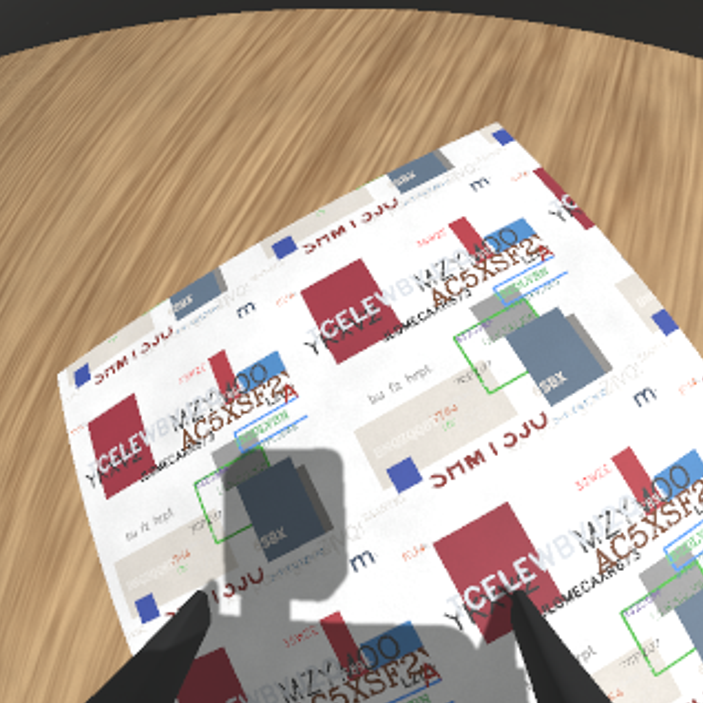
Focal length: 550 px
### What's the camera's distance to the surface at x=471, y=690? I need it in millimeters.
The camera is 126 millimeters from the surface at x=471, y=690.

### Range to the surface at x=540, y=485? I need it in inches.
It's 5.7 inches away.

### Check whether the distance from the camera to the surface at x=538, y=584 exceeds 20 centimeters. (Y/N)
N

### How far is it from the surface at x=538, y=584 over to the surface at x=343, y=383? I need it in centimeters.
Looks like 8.5 centimeters.

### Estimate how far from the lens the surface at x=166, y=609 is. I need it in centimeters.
15.7 centimeters from the camera.

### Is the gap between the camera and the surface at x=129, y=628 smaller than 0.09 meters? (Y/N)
N

